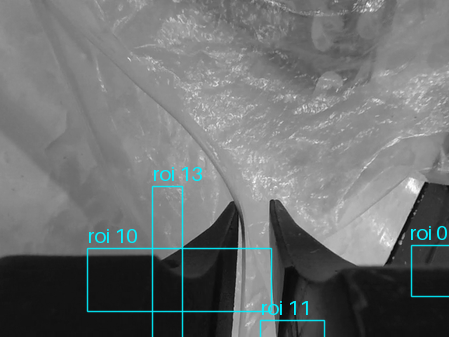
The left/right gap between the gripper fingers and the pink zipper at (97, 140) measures 0.102 m left.
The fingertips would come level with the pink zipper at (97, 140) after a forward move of 0.057 m.
